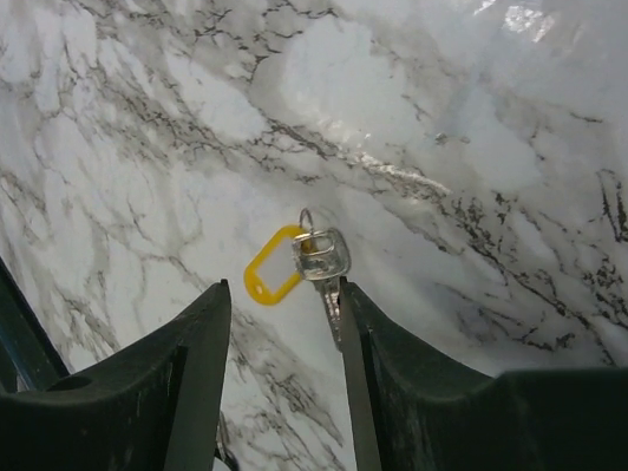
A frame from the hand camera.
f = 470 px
Please give distance of the surface at <383, 165> from the surface at <175, 163>. Give it in cm.
Answer: roughly 12.3 cm
If I'm looking through this camera, how far away is the surface at <314, 86> (cm)?
Answer: roughly 18.2 cm
What is the distance between the camera and the surface at <175, 163> (cm)?
Answer: roughly 24.4 cm
How far from the camera would you say the surface at <383, 165> is (cm)?
Answer: roughly 17.1 cm
Range to the surface at <45, 329> (cm)?
Answer: roughly 39.9 cm
